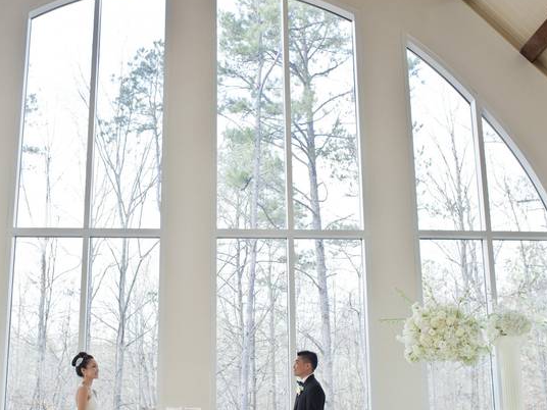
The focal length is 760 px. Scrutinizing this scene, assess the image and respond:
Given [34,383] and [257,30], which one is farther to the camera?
[257,30]

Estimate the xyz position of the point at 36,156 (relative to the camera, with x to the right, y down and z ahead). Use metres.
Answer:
(-2.50, -0.52, 7.86)

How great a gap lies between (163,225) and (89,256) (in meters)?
0.81

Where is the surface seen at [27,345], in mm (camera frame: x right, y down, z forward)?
(-2409, 1372, 7192)

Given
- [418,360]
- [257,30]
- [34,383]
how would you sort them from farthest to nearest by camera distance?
[257,30] > [34,383] > [418,360]

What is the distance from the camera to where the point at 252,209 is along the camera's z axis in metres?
7.88

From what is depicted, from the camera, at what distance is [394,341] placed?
24.7ft

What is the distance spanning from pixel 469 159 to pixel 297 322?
258 centimetres

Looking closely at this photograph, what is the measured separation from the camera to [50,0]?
8.35m

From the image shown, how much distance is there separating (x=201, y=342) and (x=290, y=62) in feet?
10.6

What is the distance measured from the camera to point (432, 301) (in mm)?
5865

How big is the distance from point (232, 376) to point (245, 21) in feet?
12.8

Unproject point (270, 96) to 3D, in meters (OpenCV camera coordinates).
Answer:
(-0.04, -1.17, 8.33)

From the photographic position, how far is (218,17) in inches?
337

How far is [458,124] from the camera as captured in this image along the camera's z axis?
27.6 feet

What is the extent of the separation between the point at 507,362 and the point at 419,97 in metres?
3.20

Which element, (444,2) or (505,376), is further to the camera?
(444,2)

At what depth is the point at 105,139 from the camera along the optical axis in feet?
26.2

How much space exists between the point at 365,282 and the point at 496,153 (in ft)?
6.66

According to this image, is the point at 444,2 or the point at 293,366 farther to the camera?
the point at 444,2

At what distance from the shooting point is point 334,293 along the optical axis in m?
7.69

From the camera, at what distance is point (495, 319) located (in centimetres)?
647

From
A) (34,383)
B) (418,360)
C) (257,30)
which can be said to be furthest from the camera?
(257,30)
